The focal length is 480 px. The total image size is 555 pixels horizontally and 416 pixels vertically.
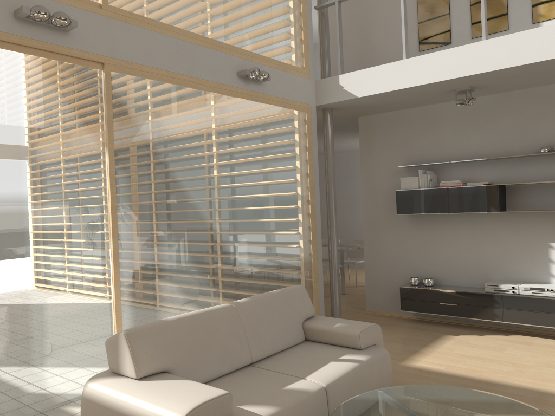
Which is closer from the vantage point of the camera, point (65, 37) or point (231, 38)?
point (65, 37)

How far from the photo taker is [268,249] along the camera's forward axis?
4.98 meters

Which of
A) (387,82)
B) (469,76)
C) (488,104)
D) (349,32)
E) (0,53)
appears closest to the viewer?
(0,53)

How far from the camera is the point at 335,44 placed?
22.3ft

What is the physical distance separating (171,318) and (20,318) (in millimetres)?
986

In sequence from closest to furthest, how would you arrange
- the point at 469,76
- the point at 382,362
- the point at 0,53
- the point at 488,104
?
the point at 0,53, the point at 382,362, the point at 469,76, the point at 488,104

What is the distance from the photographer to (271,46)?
16.8 feet

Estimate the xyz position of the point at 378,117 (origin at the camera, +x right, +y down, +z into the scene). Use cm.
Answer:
(135, -122, 643)

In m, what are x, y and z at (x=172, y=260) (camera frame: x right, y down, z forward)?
(-0.88, 0.44, 4.01)

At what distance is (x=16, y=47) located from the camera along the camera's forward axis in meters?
3.12

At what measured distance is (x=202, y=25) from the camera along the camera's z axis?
14.3 ft

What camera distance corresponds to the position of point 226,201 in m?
4.53

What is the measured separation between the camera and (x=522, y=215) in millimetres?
5358

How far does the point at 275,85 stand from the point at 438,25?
7.59ft

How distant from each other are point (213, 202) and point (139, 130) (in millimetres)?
972

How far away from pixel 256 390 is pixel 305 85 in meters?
3.73

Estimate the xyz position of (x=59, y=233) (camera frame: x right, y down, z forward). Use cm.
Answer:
(-150, 17, 331)

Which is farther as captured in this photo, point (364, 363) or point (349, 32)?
point (349, 32)

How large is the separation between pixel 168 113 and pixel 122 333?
1.97 m

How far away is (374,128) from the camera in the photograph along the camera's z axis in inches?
255

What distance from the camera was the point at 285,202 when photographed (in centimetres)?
523

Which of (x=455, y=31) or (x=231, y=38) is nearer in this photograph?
(x=231, y=38)

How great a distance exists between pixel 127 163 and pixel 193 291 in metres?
1.25
